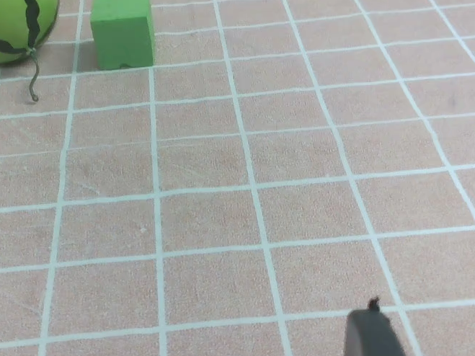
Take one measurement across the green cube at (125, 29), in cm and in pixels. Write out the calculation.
Physical size ≈ 3.7 cm
Endpoints: (92, 33), (152, 27)
Size in pixels = √((152 − 92)² + (33 − 27)²) = 60 px
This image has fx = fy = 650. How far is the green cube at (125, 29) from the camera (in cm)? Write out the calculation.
Depth = focal length × physical size / size in pixels = 650 × 3.7 / 60 = 40.1 cm
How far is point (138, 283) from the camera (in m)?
0.287
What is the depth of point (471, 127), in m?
0.348
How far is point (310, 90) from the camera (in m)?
0.384
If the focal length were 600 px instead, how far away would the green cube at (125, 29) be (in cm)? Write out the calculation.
Depth = focal length × physical size / size in pixels = 600 × 3.7 / 60 = 37.0 cm
